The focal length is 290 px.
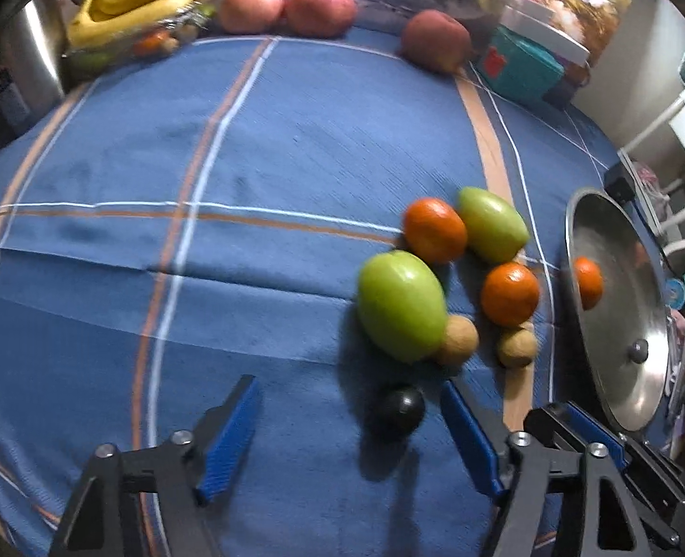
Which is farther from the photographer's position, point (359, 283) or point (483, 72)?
point (483, 72)

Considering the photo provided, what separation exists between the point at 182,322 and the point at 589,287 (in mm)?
251

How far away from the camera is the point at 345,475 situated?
116mm

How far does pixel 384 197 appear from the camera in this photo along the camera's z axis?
0.558 feet

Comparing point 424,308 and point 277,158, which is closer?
point 424,308

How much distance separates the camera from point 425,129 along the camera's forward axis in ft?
0.652

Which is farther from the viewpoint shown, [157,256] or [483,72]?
[483,72]

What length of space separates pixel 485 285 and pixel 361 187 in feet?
0.302

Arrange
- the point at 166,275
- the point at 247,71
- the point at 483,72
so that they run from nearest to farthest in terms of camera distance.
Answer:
the point at 166,275 → the point at 247,71 → the point at 483,72

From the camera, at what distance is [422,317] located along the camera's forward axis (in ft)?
0.375

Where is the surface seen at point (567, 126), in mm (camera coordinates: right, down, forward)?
(335, -239, 296)

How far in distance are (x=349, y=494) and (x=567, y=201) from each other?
0.298 metres

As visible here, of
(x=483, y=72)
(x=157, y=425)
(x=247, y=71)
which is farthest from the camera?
(x=483, y=72)

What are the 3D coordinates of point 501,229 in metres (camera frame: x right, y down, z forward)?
(0.088, -0.028, 0.144)

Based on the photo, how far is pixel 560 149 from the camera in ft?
0.834

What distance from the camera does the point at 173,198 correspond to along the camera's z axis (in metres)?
0.148

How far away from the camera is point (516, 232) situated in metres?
0.144

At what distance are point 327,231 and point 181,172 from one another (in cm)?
10.2

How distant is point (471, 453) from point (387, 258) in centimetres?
8.6

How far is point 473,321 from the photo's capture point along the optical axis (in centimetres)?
15.6

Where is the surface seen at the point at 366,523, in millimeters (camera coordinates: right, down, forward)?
(12, 121, 107)

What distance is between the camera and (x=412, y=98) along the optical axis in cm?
21.2

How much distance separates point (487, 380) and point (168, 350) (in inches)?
6.74
